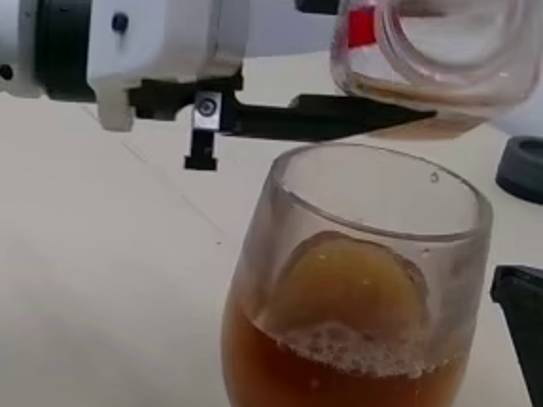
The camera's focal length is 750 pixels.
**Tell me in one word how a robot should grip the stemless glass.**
Gently

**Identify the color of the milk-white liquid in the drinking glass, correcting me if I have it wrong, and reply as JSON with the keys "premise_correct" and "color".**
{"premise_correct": false, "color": "brown"}

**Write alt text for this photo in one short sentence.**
A black-fingered robot gripper near a clear container above a glass of brown, bubbly liquid.

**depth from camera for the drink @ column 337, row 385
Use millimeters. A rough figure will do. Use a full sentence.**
The drink @ column 337, row 385 sits 211 millimetres from the camera.

